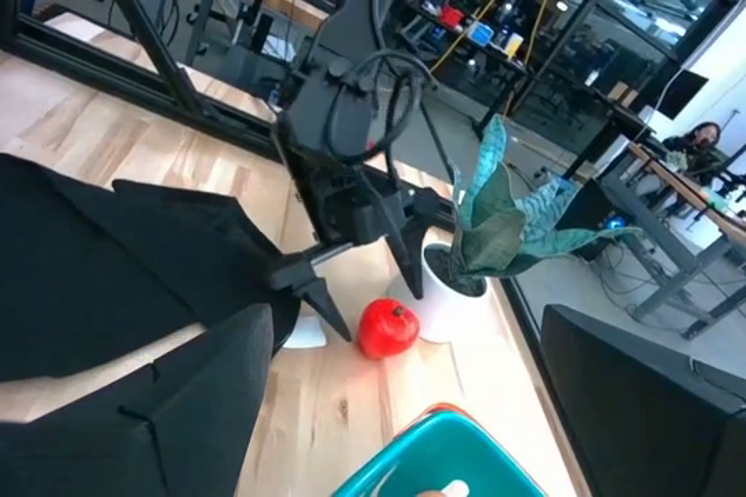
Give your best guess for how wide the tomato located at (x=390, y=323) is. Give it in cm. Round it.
6 centimetres
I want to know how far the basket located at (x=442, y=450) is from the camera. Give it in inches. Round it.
13 inches
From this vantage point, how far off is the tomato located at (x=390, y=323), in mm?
419 millimetres
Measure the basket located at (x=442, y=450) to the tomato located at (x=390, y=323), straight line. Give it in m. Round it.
0.13 metres
